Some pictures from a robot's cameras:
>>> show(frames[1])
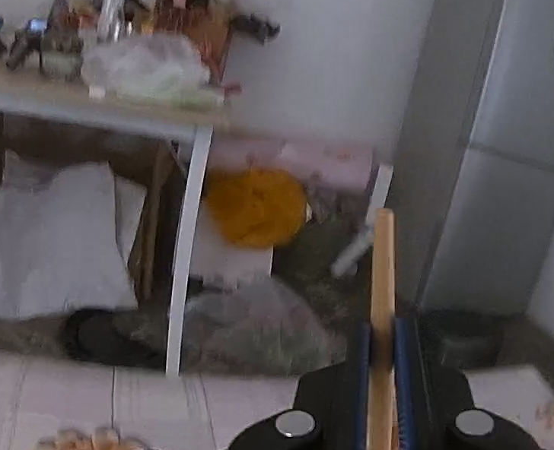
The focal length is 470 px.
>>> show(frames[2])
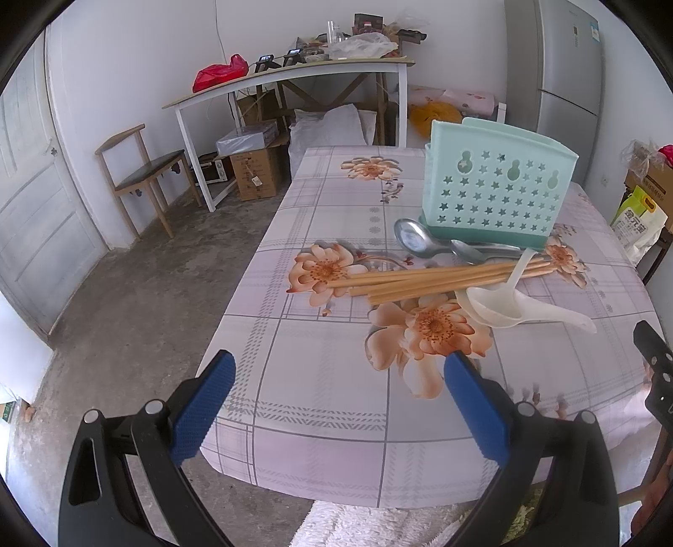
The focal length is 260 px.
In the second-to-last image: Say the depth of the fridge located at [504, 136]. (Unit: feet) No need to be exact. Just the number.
5
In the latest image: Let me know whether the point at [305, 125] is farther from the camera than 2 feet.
Yes
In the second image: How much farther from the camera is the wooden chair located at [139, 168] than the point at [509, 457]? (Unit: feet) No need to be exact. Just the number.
4
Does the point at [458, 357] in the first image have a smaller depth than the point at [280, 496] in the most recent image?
No
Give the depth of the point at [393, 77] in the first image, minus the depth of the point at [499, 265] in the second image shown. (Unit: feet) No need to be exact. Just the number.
6
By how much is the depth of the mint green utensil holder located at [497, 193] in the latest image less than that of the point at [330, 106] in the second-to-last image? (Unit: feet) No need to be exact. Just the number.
6
